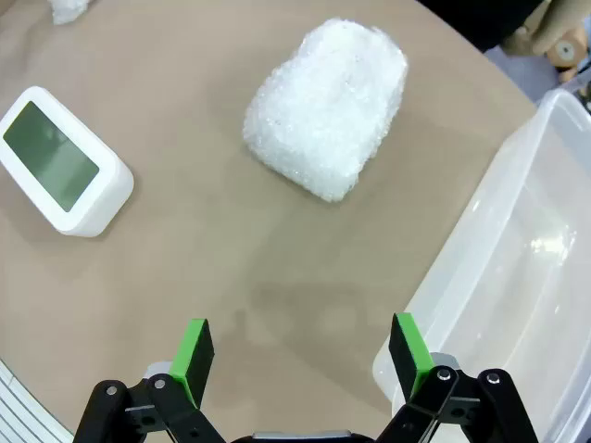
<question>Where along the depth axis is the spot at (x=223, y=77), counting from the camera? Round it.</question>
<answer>11 in or so.</answer>
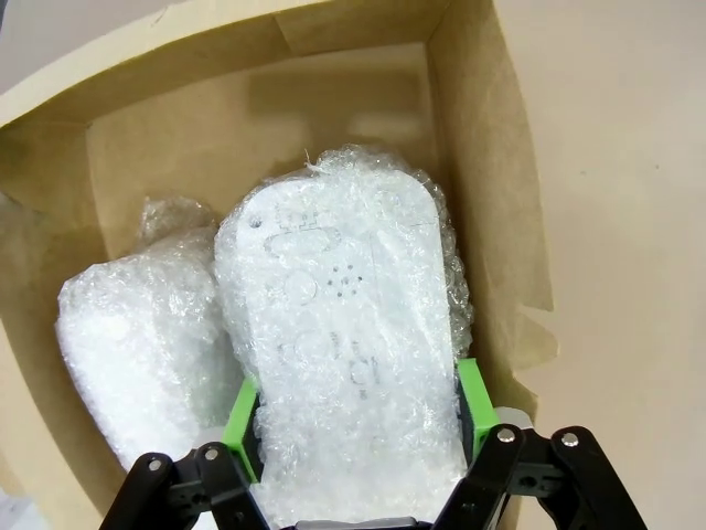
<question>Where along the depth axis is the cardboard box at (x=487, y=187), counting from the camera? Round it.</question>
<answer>5 in or so.</answer>
